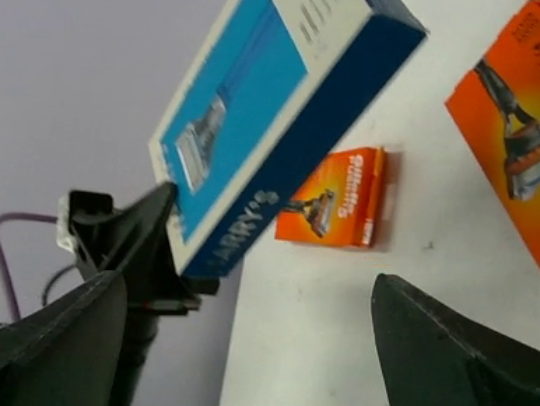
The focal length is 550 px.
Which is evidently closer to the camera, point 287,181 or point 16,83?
point 287,181

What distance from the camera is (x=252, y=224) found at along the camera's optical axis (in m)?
0.311

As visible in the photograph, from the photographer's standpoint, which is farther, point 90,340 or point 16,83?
point 16,83

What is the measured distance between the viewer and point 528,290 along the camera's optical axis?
0.375 meters

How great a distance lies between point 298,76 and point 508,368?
7.69 inches

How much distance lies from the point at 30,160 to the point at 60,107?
3.47 inches

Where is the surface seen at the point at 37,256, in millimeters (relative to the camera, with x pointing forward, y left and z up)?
(752, 324, -75)

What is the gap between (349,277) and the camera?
57.1 centimetres

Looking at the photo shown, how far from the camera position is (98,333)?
0.124 meters

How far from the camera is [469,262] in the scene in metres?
0.428

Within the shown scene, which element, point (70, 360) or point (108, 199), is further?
point (108, 199)

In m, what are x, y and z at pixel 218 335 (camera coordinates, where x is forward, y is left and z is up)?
(0.854, 0.080, -0.206)

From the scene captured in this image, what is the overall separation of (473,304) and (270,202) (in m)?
0.206

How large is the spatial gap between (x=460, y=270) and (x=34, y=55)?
0.641 meters

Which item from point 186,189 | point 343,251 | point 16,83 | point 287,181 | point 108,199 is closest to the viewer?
point 287,181

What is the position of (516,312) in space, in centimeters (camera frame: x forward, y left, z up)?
(38.0, -16.8, -7.5)

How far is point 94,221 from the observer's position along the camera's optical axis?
398mm

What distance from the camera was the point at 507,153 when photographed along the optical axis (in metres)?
0.384

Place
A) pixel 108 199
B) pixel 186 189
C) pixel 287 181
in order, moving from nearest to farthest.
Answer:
pixel 287 181, pixel 186 189, pixel 108 199

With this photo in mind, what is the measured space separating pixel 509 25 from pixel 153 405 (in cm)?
68.4

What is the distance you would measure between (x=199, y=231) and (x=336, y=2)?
146 mm

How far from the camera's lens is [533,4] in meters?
0.390

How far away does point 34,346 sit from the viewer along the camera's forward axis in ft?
0.296
